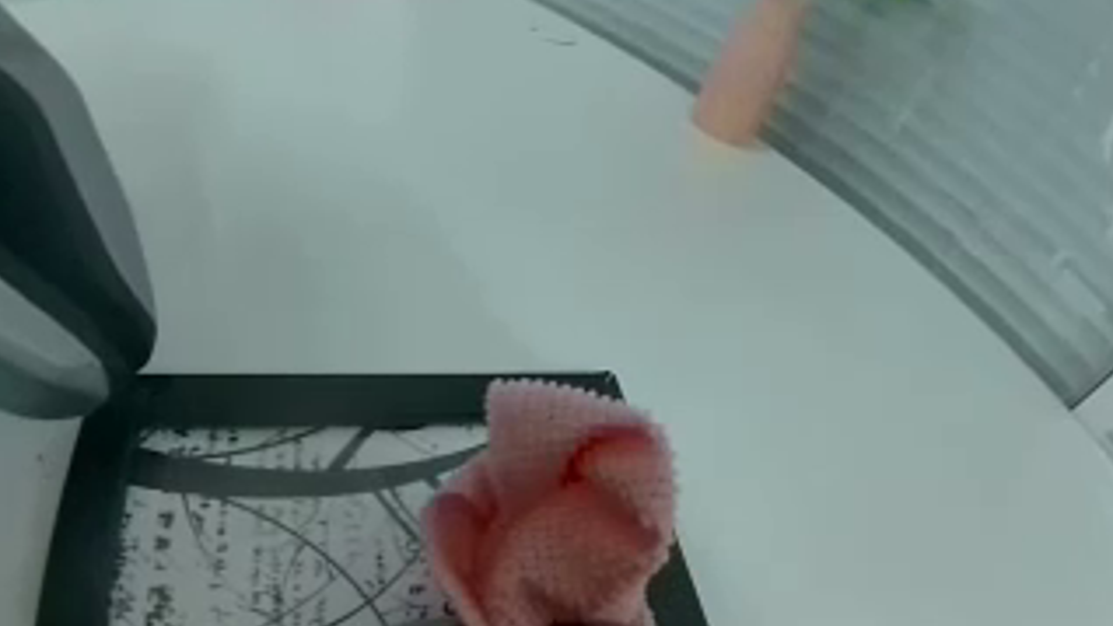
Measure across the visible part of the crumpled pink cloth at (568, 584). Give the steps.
Actual size ≈ 4.9 cm
Opposite edges: (425, 543), (647, 608)
Size in pixels = √((647 - 425)² + (608 - 543)²) = 231 px
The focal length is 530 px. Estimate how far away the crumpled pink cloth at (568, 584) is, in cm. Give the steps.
Depth = focal length × actual size / size in pixels = 530 × 4.9 / 231 = 11.2 cm
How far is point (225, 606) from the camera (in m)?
0.102
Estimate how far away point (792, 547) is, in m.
0.158
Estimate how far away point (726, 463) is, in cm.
17.4
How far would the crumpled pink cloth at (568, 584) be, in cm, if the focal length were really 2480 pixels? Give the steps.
Depth = focal length × actual size / size in pixels = 2480 × 4.9 / 231 = 52.6 cm
